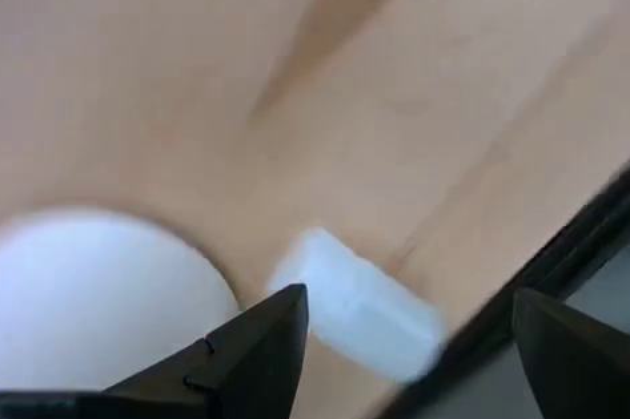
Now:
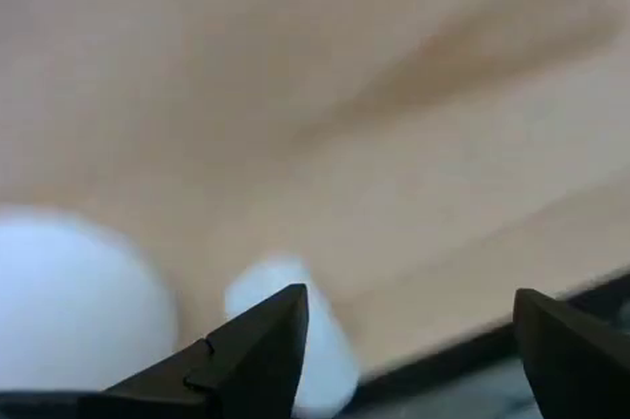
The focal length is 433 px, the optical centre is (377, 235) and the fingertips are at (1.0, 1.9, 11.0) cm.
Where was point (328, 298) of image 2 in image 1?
[375, 262]
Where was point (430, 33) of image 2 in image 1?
out of view
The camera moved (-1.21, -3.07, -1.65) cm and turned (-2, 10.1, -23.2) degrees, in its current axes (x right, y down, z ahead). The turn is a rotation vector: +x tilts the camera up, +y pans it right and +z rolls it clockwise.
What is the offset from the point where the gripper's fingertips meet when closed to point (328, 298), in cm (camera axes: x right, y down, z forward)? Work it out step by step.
Same point in image 1: (375, 262)
Lens distortion: small
With the camera's turn undone = (375, 262) rotated by (2, -10.1, 23.2) degrees = (292, 229)
Disparity in y = 229 − 298 = -69 px
Pixels from centre = 229 − 235 = -6 px
Depth = (focal length × move down − pixels from centre × move ahead) / disparity = (433 × (-3.07) − (-6) × (-1.65)) / (-69) = (-1329.31 − 9.9) / (-69) = -1339.21 / (-69) = 19.4 cm
Right of the camera = (x − centre x) × depth / focal length = (328 − 377) × 19.4 / 433 = -2.2 cm
Down from the camera = (y − centre y) × depth / focal length = (298 − 235) × 19.4 / 433 = 2.8 cm
From the fingertips = (right, down, depth) − fingertips = (-2.2, 2.8, 19.4) − (1.0, 1.9, 11.0) = (-3.2, 0.9, 8.4) cm
Would the fingertips close on that exact spot? no
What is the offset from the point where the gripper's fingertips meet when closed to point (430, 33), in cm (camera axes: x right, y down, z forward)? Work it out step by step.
Same point in image 1: out of view, so can't triangulate
Depth by eye ≈ 13.6 cm
Right of the camera = (x − centre x) × depth / focal length = (430 − 377) × 13.6 / 433 = 1.7 cm
Down from the camera = (y − centre y) × depth / focal length = (33 − 235) × 13.6 / 433 = -6.3 cm
From the fingertips = (right, down, depth) − fingertips = (1.7, -6.3, 13.6) − (1.0, 1.9, 11.0) = (0.7, -8.2, 2.6) cm
Would the fingertips close on that exact spot? no
